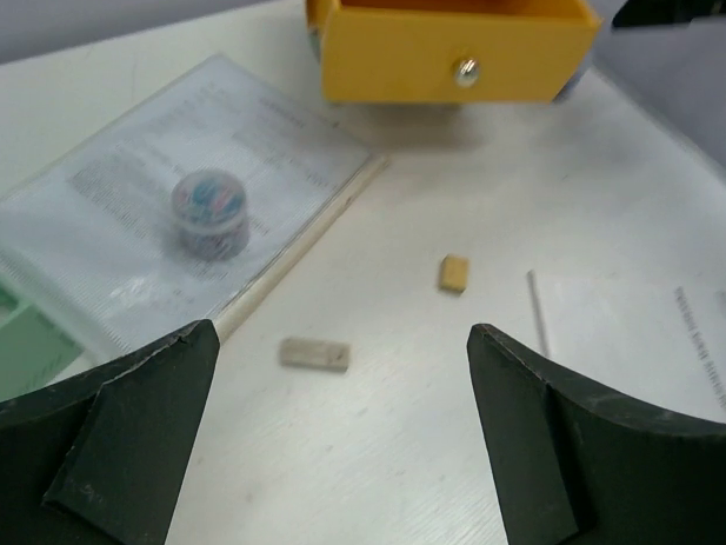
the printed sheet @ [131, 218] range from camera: 405 mm
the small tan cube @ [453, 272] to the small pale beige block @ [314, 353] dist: 151 mm
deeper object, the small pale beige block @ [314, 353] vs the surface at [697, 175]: the surface at [697, 175]
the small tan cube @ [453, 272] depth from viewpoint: 429 mm
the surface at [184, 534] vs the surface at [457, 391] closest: the surface at [184, 534]
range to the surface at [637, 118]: 604 mm
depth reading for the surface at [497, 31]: 355 mm
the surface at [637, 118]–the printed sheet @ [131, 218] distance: 616 mm
